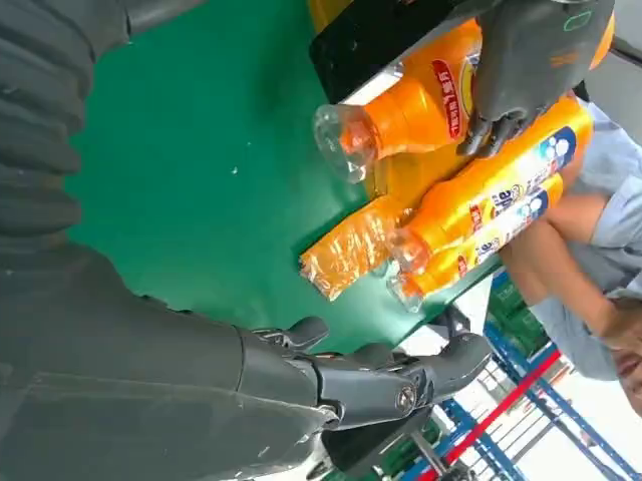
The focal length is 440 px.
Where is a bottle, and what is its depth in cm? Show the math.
Position in the image: (453, 263)
Endpoints: (398, 297), (562, 194)
Apparent span = √((562 − 398)² + (297 − 194)²) = 194 px
Real span ≈ 27.3 cm
Distance from the camera = focal length × real span / apparent span = 440 × 27.3 / 194 = 61.9 cm
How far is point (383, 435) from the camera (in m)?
0.909
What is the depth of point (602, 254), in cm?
65.4
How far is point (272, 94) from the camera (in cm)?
31.8
